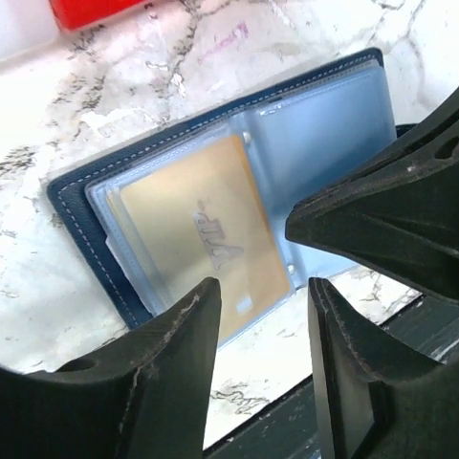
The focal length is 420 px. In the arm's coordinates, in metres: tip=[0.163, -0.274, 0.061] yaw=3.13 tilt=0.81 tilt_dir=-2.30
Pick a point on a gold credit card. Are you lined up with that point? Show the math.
Gold credit card: pixel (193, 205)
Spot straight below the gripper: (216, 256)
Offset right in the picture: about -0.009 m
Offset up in the picture: about 0.024 m
Picture right, in the arm's axes = (cos(yaw), sin(yaw)) = (cos(3.13), sin(3.13)) = (-1.000, 0.012)
Picture up, in the arm's axes = (-sin(yaw), cos(yaw)) = (-0.012, -1.000)
Move = offset right * picture right + offset up * picture up = -0.009 * (-1.000, 0.012) + 0.024 * (-0.012, -1.000) = (0.009, -0.024) m
New position = tip + move = (0.163, -0.274) + (0.009, -0.024) = (0.172, -0.298) m
Length of the move = sqrt(0.009^2 + (-0.024)^2) = 0.026 m
Lined up (within 0.02 m)? 0.026 >= 0.02, so no
